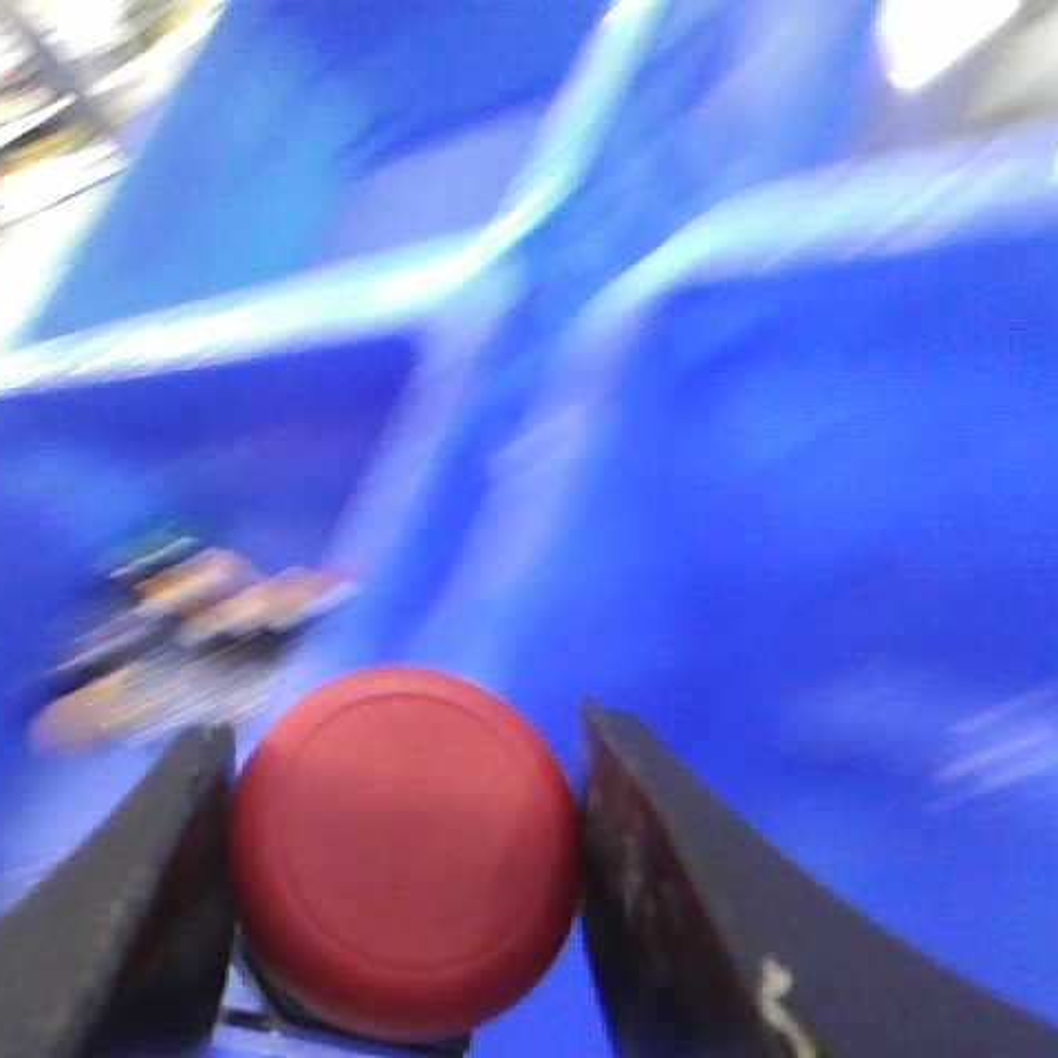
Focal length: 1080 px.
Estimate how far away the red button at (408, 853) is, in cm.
10.4
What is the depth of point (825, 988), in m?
0.067
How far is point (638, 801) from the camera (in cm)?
9.4
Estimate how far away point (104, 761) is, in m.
0.549
